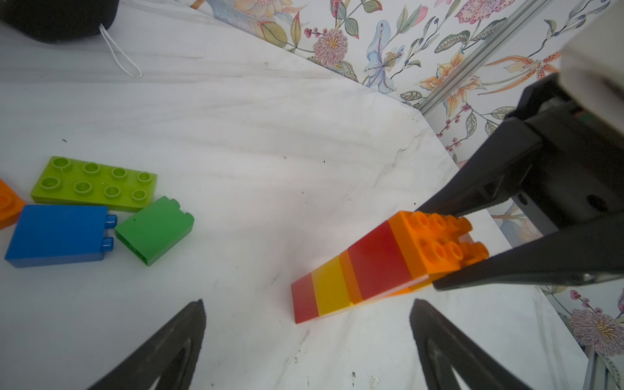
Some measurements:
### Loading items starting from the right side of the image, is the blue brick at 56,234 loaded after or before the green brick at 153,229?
after

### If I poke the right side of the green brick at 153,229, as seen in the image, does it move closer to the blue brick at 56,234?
yes

